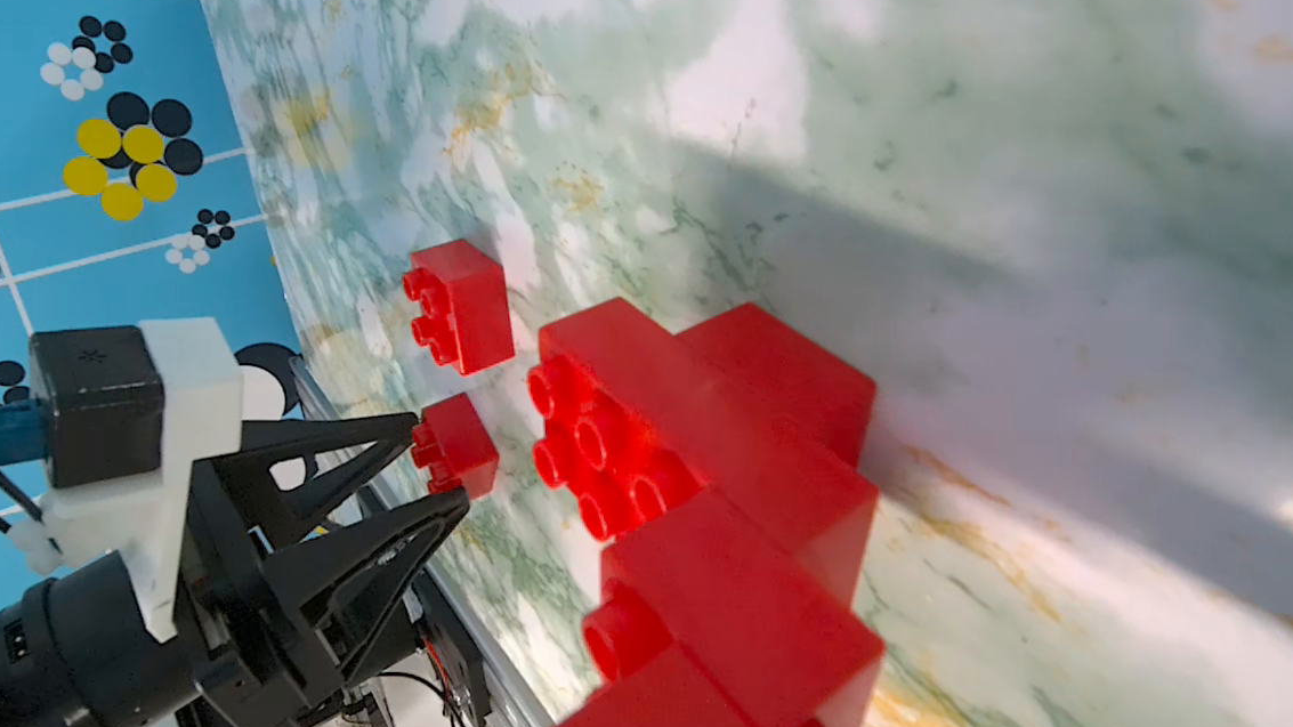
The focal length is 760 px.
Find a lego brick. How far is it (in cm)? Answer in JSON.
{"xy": [453, 282], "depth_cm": 22.9}
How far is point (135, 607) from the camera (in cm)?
25.3
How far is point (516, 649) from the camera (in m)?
0.36
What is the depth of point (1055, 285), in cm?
9.7
